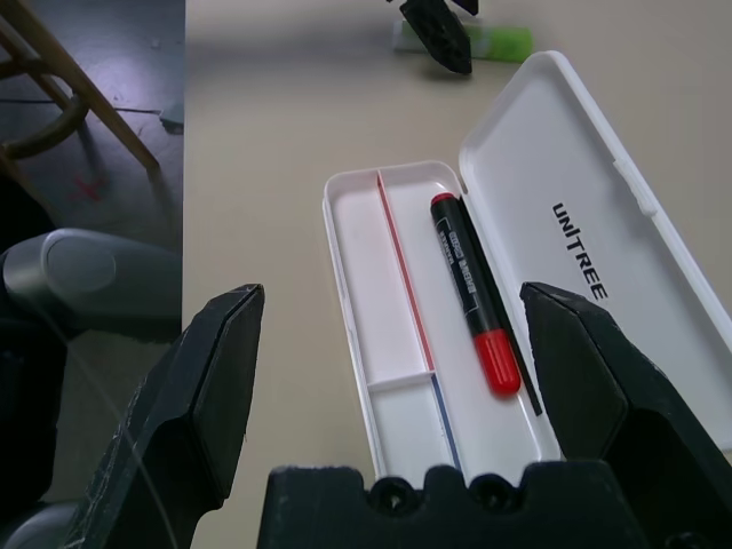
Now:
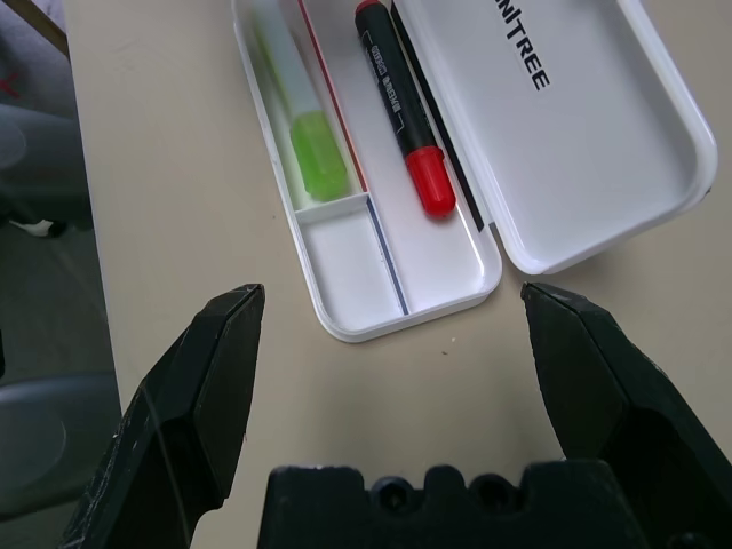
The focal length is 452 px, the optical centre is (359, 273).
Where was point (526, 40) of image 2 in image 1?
[585, 255]
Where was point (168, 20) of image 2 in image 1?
[269, 195]
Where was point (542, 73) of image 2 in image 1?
[600, 286]
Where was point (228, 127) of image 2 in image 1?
[310, 293]
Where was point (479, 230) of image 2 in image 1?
[537, 415]
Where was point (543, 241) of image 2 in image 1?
hidden
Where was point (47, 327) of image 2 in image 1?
[75, 417]
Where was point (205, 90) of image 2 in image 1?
[293, 258]
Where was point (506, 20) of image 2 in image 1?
[566, 234]
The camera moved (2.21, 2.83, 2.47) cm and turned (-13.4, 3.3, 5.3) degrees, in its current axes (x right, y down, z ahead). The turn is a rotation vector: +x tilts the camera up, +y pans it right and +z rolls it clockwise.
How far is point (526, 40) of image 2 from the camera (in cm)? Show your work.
Same point in image 1: (585, 255)
Lens distortion: small
With the camera's turn undone = (585, 255) rotated by (13.4, -3.3, -5.3) degrees = (554, 128)
Disparity in y = 128 - 40 = 88 px
Pixels from centre = 128 - 273 = -145 px
Depth = (focal length × move down - pixels from centre × move ahead) / disparity = (452 × 2.83 - (-145) × 2.47) / 88 = (1279.16 - (-358.15)) / 88 = 1637.31 / 88 = 18.6 cm
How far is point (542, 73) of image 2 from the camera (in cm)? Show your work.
Same point in image 1: (600, 286)
Lens distortion: small
With the camera's turn undone = (600, 286) rotated by (13.4, -3.3, -5.3) degrees = (569, 159)
Disparity in y = 159 - 73 = 86 px
Pixels from centre = 159 - 273 = -114 px
Depth = (focal length × move down - pixels from centre × move ahead) / disparity = (452 × 2.83 - (-114) × 2.47) / 86 = (1279.16 - (-281.58)) / 86 = 1560.74 / 86 = 18.1 cm
